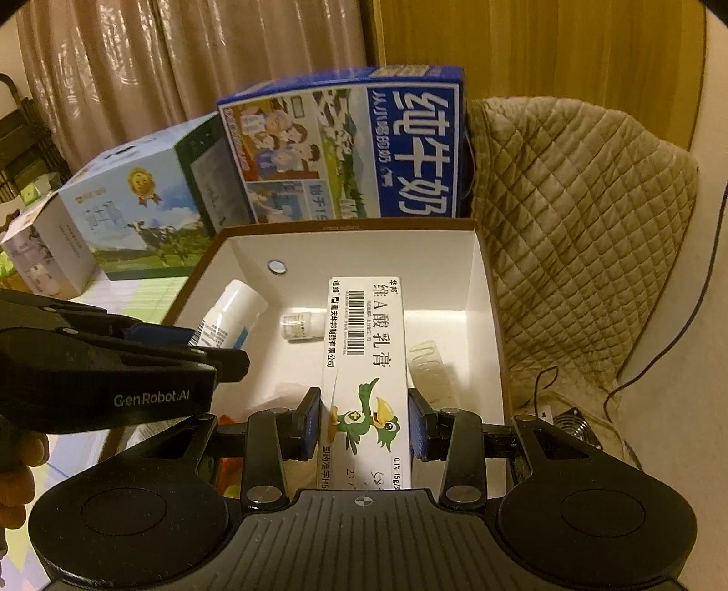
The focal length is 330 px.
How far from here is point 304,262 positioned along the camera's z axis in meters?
0.333

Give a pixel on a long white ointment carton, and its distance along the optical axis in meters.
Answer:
(366,363), 0.138 meters

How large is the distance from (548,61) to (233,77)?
3.782ft

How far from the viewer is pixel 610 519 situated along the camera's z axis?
0.041m

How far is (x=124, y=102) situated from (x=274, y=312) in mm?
1467

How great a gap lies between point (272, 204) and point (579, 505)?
1.466 ft

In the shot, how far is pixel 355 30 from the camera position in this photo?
821mm

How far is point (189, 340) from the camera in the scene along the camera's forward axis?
182 millimetres

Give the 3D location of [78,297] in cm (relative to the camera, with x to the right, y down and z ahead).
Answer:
(-54.0, -3.1, 47.6)

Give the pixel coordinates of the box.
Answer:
(482, 291)

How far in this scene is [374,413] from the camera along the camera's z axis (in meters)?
0.125

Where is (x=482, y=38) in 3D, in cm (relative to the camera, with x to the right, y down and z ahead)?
(14.3, -33.1, 28.9)

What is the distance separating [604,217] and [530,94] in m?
0.204

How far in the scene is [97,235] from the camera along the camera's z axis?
1.345ft

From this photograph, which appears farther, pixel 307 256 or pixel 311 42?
pixel 311 42

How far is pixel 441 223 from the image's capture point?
28.1 centimetres

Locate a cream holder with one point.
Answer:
[430, 368]

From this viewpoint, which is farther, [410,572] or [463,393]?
[463,393]

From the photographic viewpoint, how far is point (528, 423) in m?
0.081

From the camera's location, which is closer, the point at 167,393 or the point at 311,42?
the point at 167,393
